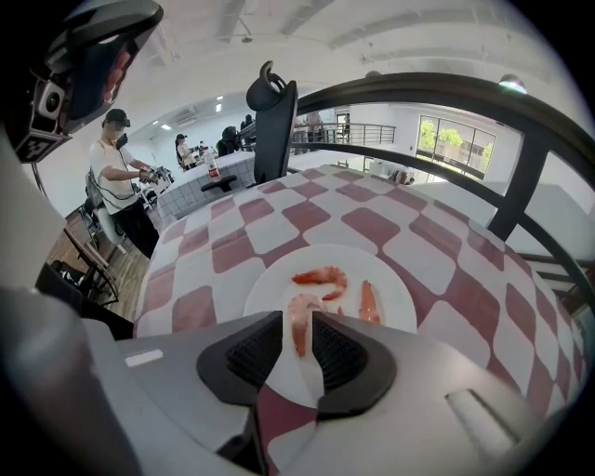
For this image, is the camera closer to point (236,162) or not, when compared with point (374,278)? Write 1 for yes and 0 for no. 0
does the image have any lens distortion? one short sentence Yes, it has strong fisheye distortion with dark corners.
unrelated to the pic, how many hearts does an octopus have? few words Three hearts
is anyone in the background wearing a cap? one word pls Yes
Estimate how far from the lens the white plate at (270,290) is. 137 mm
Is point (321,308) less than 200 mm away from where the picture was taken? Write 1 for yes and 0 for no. 1
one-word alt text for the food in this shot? Shrimp
